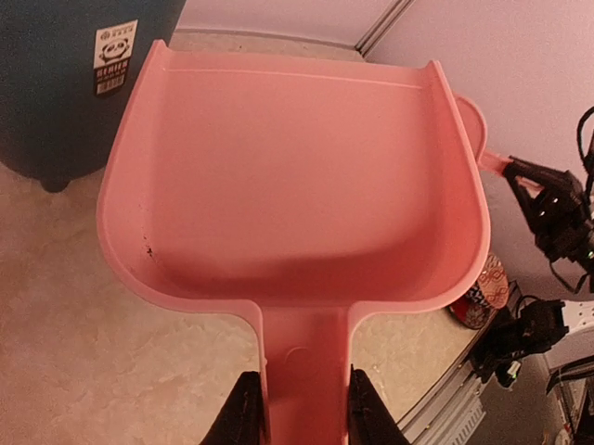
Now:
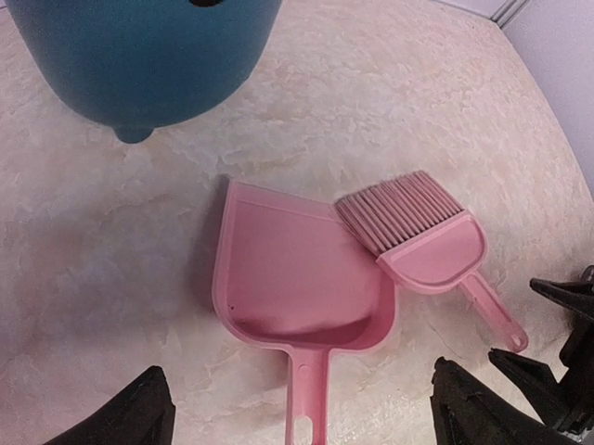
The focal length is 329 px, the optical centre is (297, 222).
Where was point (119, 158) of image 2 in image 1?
[46, 205]
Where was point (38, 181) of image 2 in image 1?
out of view
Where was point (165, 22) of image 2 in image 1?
[81, 110]
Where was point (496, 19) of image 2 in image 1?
[359, 47]
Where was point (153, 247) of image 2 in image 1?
[80, 269]
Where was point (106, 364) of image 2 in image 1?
[56, 363]
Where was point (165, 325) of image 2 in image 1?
[96, 326]
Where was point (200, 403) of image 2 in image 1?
[130, 383]
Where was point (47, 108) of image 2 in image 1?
out of view
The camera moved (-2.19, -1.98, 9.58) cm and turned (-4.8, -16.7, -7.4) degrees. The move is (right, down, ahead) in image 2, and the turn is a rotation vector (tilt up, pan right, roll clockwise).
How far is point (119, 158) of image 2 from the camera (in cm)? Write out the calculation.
Same point in image 1: (46, 205)
Lens distortion: too large to triangulate
Depth by eye ≈ 24.3 cm
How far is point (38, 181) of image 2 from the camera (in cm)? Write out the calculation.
Same point in image 1: out of view, so can't triangulate
Depth by eye ≈ 21.6 cm
